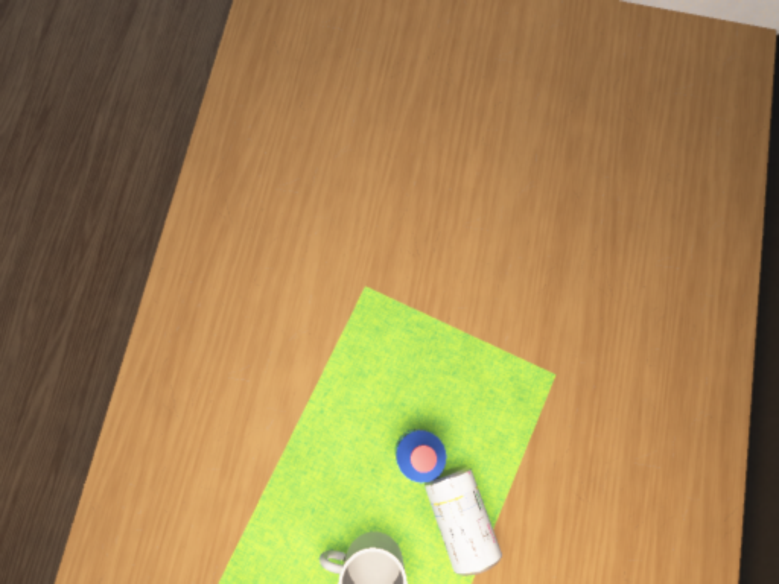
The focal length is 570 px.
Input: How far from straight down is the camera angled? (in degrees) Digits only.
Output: 12
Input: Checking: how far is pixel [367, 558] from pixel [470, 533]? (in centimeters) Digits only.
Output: 15.2
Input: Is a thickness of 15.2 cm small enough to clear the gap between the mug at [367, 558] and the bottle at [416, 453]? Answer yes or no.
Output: no
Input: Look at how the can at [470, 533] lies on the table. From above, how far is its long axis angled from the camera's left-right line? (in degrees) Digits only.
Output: 71
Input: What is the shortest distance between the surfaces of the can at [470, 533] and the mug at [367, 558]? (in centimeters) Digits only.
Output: 5.8
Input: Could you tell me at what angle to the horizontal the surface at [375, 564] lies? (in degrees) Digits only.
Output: 0
